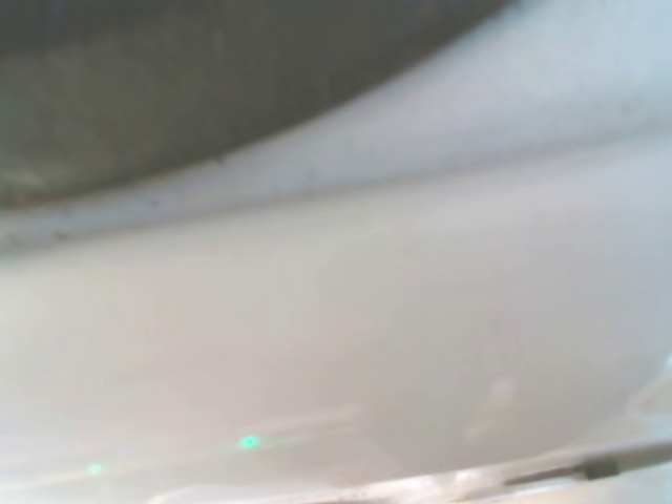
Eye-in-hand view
The estimated depth of the point at column 543, row 51 from the camera is 7 cm.
From the lens, the point at column 114, row 180 is about 7 cm away.
The point at column 72, row 311 has a depth from the camera of 7 cm.
Seen from the camera, the point at column 614, row 216 lies at a depth of 7 cm.
In camera coordinates, the point at column 420, row 330 has a depth of 7 cm.
From where the picture was taken, the point at column 408, row 122 is about 7 cm away.
The estimated depth of the point at column 434, row 107 from the camera is 7 cm.
